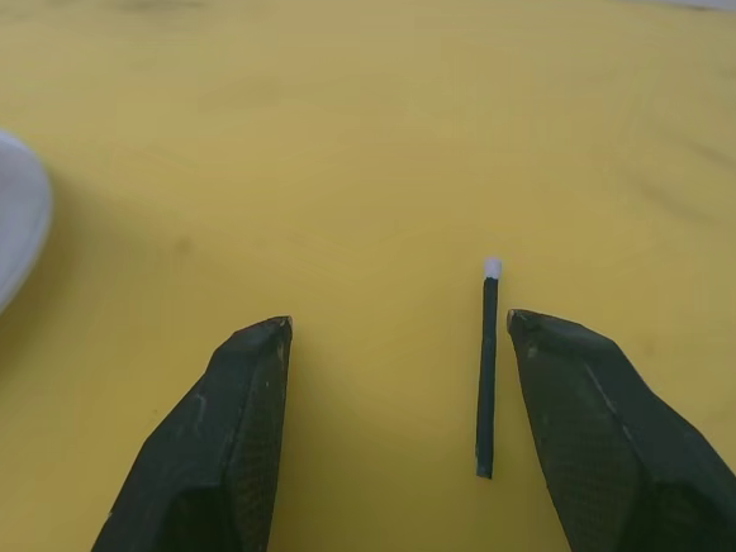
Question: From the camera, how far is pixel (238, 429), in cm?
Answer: Somewhere near 6.7 centimeters.

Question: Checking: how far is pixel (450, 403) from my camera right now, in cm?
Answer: Depth: 9.9 centimeters.

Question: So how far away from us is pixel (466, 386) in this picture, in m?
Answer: It's about 0.102 meters away.

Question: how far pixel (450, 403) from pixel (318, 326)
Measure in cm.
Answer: About 3.3 centimeters apart.

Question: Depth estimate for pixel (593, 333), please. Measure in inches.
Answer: Its depth is about 3.6 inches.

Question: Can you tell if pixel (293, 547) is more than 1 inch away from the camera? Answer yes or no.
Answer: Yes.

